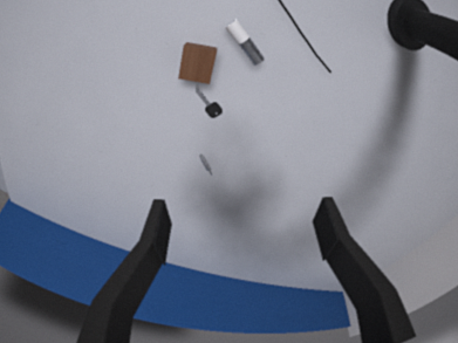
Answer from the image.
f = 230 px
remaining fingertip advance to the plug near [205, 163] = 23 cm
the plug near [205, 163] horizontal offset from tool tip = 4 cm to the left
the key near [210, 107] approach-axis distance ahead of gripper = 24 cm
